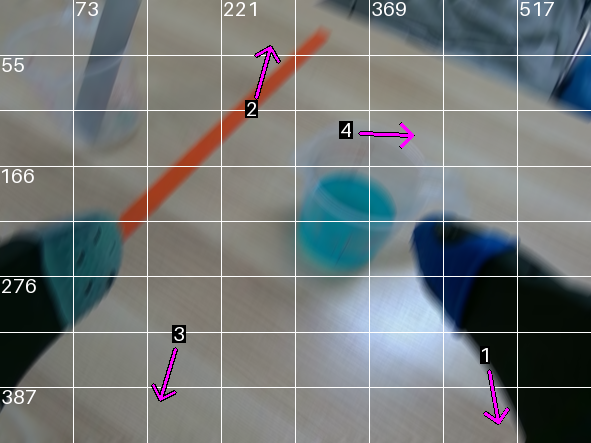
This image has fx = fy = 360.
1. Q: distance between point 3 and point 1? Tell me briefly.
Somewhere around 24.8 cm.
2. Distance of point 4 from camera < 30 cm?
No
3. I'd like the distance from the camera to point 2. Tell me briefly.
Point 2 sits about 46.6 cm away.
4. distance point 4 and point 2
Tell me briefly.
They're about 21.7 cm apart.
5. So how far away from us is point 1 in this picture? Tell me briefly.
26.6 cm, roughly.
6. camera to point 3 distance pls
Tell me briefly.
25.1 cm.
